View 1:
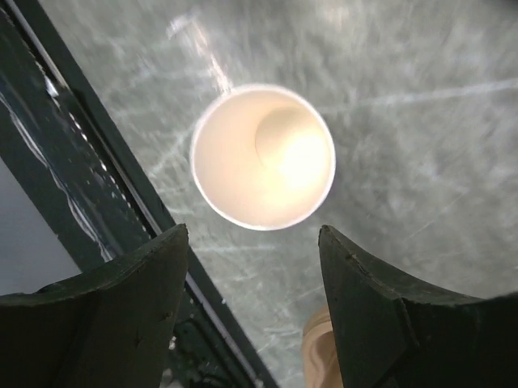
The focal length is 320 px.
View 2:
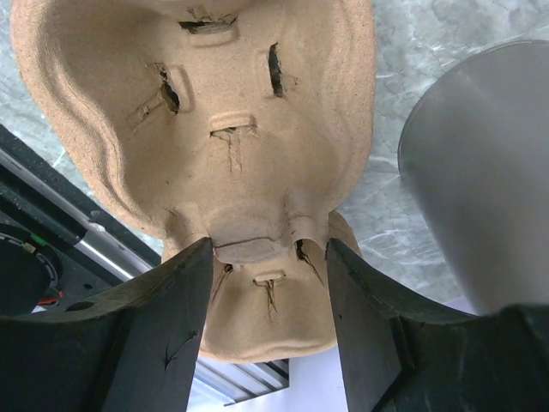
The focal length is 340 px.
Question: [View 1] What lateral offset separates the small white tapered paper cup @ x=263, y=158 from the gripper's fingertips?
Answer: 0.3 centimeters right.

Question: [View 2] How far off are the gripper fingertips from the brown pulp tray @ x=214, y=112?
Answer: About 6.5 centimeters.

